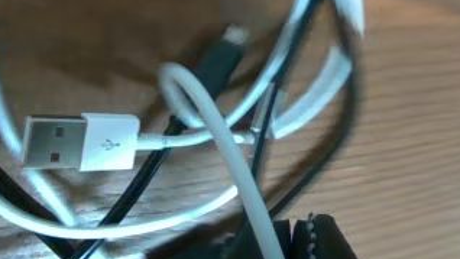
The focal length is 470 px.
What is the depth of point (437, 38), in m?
0.189
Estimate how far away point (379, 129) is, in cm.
18.1
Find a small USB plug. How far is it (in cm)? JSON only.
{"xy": [88, 142], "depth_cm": 13.4}
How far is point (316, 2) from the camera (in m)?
0.167
